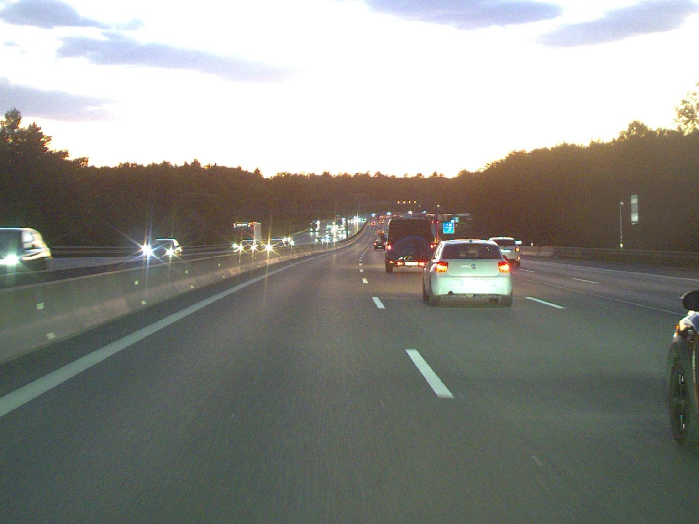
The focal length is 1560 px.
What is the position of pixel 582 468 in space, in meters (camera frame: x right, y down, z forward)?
(1.56, 1.38, 10.51)

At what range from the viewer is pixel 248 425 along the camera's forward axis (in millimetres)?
12784

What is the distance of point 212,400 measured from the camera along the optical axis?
14.7 meters

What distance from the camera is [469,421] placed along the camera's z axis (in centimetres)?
1317

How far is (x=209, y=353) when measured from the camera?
806 inches

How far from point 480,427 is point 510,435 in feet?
1.70

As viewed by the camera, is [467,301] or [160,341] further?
[467,301]

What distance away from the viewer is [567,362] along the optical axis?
19210mm

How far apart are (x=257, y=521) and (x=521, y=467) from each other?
2.71 meters

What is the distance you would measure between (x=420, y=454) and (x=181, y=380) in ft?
19.2

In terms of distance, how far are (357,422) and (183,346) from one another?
8.92m

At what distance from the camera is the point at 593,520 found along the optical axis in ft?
28.2

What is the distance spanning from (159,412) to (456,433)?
2873 millimetres

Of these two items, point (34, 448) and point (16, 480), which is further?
point (34, 448)

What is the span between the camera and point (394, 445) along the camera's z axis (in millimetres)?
11762

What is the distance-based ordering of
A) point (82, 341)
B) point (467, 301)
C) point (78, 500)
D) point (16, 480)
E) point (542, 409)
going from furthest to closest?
point (467, 301)
point (82, 341)
point (542, 409)
point (16, 480)
point (78, 500)

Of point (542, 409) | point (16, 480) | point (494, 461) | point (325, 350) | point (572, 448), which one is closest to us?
point (16, 480)

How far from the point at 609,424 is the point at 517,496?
387 cm

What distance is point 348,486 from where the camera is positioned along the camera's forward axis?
32.0 feet

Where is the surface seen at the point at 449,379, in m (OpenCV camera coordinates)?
(1.08, 1.26, 16.91)

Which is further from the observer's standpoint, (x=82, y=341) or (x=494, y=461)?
(x=82, y=341)

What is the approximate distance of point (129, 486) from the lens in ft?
31.6

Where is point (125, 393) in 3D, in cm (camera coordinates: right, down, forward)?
(-217, 126, 1513)
